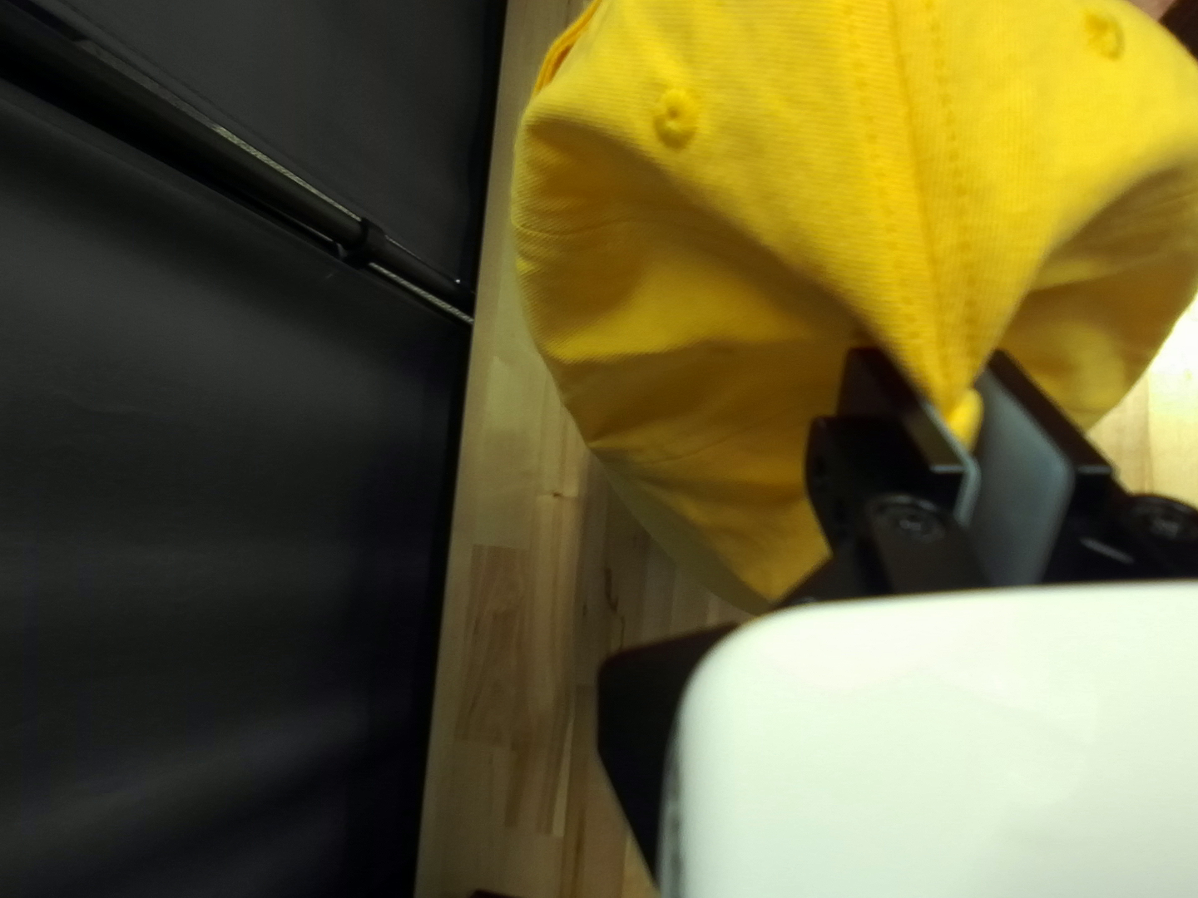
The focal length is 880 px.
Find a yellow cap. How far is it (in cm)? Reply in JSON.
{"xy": [838, 225], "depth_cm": 12.1}
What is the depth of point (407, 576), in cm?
77.2
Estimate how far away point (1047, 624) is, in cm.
7.5
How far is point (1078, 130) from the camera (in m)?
0.122
